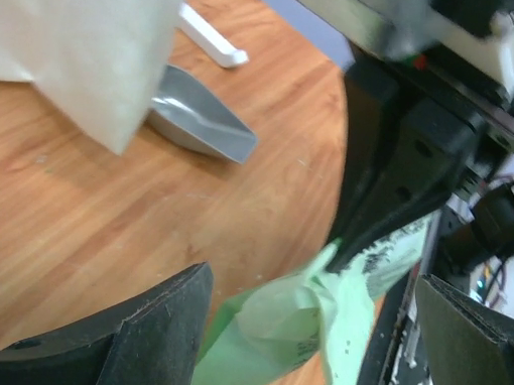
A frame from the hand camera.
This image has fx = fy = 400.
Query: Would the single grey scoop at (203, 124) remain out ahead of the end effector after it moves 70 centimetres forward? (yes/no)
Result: No.
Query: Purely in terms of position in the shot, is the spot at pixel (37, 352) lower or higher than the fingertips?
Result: In the shot, the spot at pixel (37, 352) appears lower than the fingertips.
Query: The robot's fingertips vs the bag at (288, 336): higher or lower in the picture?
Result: In the picture, the robot's fingertips appear higher than the bag at (288, 336).
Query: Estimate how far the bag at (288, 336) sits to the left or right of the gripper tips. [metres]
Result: I'd say 0.012 metres to the left.
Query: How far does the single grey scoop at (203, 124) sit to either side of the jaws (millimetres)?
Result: Maybe 134 millimetres to the left.
